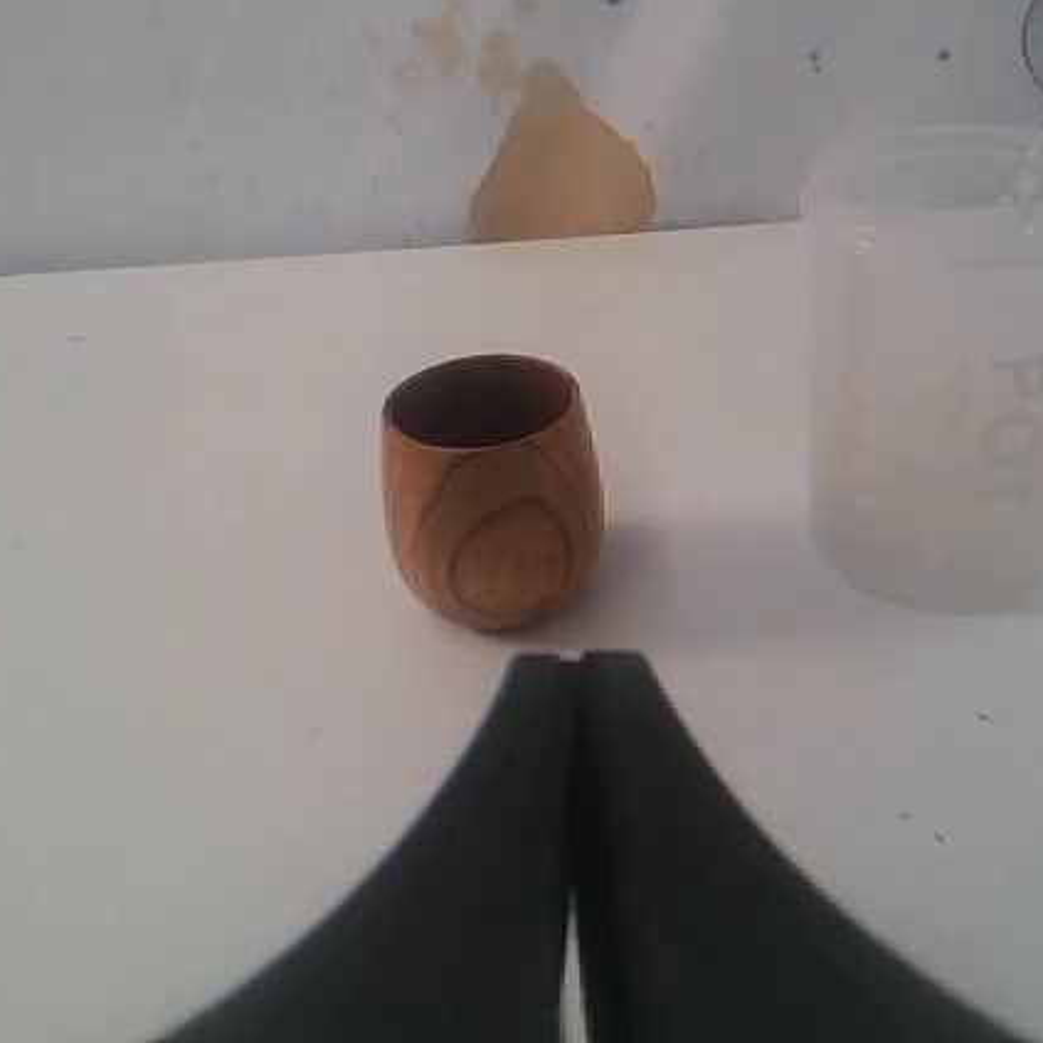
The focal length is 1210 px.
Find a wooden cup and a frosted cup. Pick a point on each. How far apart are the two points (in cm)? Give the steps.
Wooden cup: at (491, 462), depth ≈ 36.9 cm
Frosted cup: at (962, 302), depth ≈ 34.8 cm
Offset across the image ≈ 14.4 cm
Depth offset = 36.9 − 34.8 = 2.1 cm
Straight-line distance = √(offset across the image² + depth offset²) = √(14.4² + 2.1²) = 14.6 cm
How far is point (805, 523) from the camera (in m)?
0.452
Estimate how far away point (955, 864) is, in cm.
31.7
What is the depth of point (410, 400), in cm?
40.8
